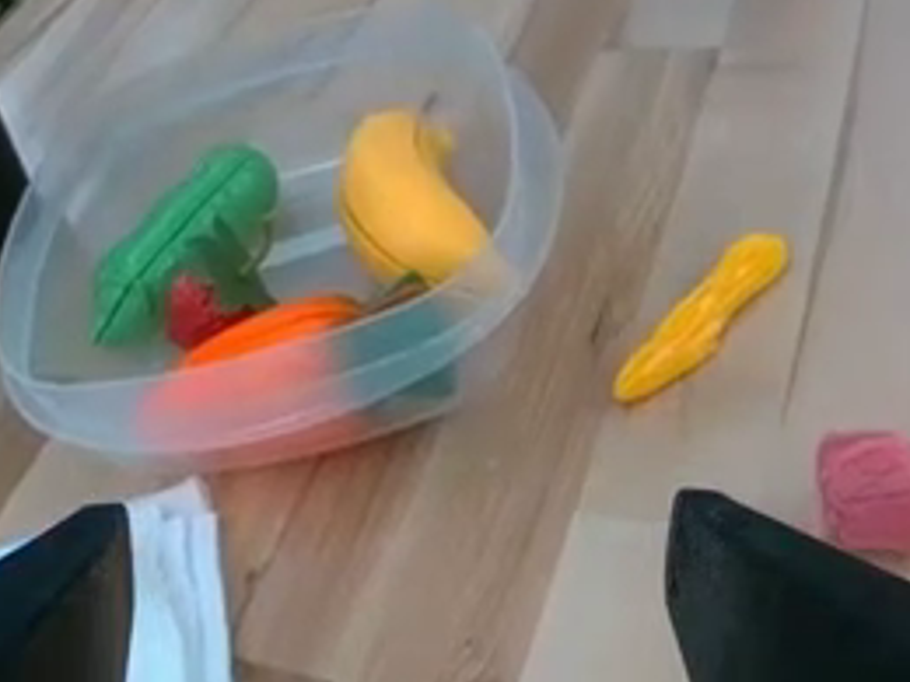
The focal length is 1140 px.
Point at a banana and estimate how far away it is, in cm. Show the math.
Location: (411, 229)
Edge pixels: (340, 222), (445, 183)
Size in the image = sqrt((445 - 340)**2 + (222 - 183)**2) = 112 px
Real size ~ 3.6 cm
Depth = focal length * real size / size in the image = 1140 * 3.6 / 112 = 36.6 cm
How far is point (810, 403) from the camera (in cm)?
29.2
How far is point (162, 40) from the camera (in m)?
0.561
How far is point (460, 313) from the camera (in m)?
0.296
